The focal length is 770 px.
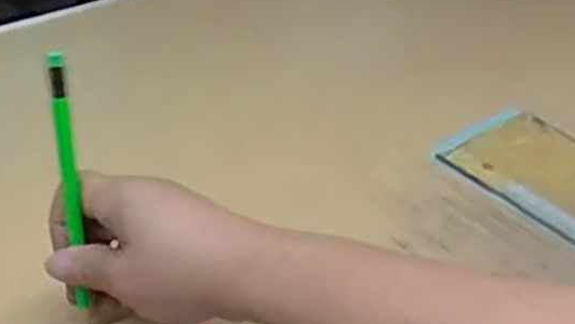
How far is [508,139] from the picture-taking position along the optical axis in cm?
53.6

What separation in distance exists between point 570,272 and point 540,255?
2.1 centimetres

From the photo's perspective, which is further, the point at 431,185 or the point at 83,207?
the point at 431,185

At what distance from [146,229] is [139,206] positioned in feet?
0.040

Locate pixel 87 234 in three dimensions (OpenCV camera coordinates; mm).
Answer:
(-93, 34, 358)

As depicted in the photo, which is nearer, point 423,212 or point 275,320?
point 275,320

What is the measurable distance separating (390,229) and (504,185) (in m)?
0.088

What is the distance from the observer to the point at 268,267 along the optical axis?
31.0cm

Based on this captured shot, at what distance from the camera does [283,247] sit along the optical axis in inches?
12.34

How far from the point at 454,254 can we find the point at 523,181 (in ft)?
0.278

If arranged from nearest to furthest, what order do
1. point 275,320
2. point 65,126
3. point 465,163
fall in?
1. point 275,320
2. point 65,126
3. point 465,163

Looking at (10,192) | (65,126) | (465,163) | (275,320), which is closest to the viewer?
(275,320)

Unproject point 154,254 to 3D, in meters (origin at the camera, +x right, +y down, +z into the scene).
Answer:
(-0.056, 0.039, 0.325)

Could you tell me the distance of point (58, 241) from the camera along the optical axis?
0.362m

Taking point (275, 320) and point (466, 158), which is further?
point (466, 158)

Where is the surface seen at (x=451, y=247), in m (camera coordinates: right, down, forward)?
(0.095, 0.050, 0.449)

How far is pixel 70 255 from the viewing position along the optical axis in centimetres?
35.8

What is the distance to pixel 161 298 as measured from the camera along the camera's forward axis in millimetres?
325

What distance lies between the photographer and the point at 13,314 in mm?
392

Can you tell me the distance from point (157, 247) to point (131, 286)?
2.1 cm

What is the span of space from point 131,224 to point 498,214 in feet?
0.795

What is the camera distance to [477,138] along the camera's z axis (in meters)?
0.536

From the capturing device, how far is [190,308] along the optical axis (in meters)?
0.323
